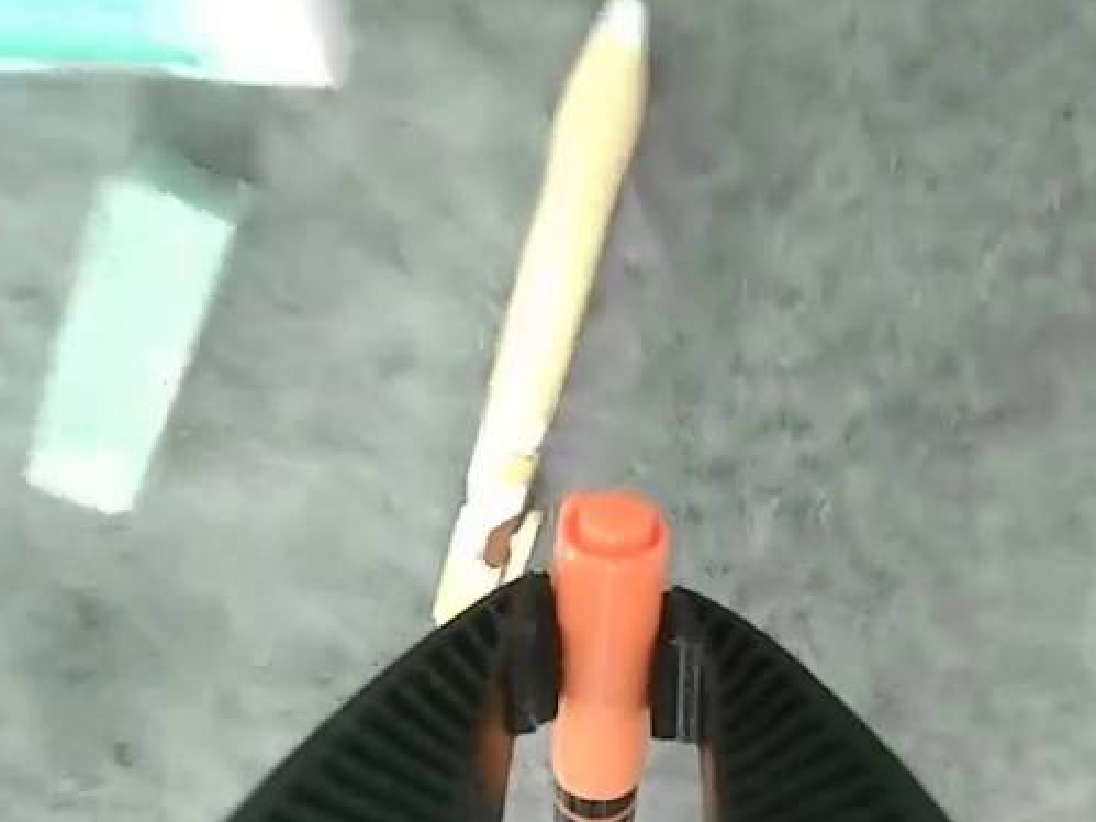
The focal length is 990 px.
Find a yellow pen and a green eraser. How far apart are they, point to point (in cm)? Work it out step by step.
Yellow pen: pixel (556, 302), depth ≈ 16.7 cm
Green eraser: pixel (132, 337), depth ≈ 16.2 cm
Offset across the image ≈ 6.9 cm
Depth offset = 16.7 − 16.2 = 0.5 cm
Total distance = √(offset across the image² + depth offset²) = √(6.9² + 0.5²) = 6.9 cm
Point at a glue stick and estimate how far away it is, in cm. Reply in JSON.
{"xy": [154, 7], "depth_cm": 13.3}
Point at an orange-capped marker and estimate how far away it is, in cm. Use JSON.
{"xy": [609, 587], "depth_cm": 11.8}
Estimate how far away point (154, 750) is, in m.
0.23
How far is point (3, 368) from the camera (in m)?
0.18
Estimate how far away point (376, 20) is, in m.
0.14
